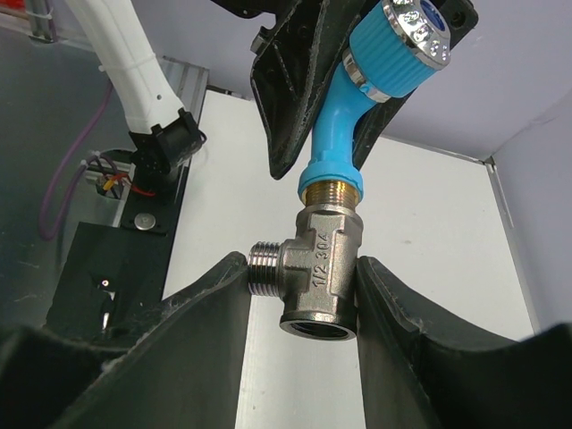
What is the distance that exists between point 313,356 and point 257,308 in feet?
0.361

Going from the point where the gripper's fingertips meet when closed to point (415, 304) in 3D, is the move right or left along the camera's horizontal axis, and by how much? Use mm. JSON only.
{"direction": "right", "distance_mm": 24}

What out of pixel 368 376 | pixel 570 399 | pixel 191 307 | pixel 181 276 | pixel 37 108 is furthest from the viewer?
pixel 37 108

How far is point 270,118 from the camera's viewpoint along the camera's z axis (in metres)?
0.200

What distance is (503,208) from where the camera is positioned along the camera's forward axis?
895 millimetres

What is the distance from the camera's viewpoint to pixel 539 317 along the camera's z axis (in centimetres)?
75.9

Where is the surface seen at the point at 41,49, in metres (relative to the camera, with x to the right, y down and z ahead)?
(-0.435, -0.295, 0.708)

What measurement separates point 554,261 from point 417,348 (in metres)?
0.886

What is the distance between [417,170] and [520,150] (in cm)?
28.1

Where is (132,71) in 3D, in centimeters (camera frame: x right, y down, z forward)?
(-18.1, -17.1, 46.7)

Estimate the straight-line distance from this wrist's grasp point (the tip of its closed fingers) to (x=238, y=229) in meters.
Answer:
0.508

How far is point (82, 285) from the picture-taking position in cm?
53.2

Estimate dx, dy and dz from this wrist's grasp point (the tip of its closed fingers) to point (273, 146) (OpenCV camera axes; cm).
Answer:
(-1.3, -5.1, 3.9)

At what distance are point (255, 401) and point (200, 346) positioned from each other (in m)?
0.503

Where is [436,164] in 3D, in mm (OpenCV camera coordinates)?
(357, -120, 891)

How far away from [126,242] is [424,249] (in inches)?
21.18

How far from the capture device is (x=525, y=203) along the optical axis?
86.0 cm

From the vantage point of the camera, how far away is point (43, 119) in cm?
64.0

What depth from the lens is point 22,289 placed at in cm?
51.2

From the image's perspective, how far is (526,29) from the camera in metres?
0.682

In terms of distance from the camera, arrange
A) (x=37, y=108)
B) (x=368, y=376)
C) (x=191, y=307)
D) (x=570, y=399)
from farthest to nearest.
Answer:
(x=37, y=108) → (x=368, y=376) → (x=191, y=307) → (x=570, y=399)

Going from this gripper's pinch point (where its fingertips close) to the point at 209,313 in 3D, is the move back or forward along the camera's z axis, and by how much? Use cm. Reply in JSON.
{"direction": "back", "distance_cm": 6.1}

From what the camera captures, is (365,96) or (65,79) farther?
(65,79)

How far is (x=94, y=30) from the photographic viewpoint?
0.438m

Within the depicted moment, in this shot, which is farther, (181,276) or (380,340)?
(181,276)

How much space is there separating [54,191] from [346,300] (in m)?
0.590

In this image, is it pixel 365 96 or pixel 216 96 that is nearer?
pixel 365 96
